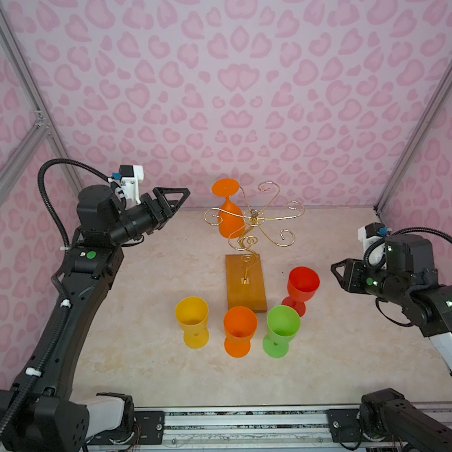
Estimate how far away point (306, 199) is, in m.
1.247
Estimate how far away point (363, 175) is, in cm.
114.7
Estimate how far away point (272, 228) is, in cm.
118.6
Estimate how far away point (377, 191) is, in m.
1.206
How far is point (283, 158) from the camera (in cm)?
108.9
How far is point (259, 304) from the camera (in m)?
0.954
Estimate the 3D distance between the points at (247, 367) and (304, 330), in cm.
21.0
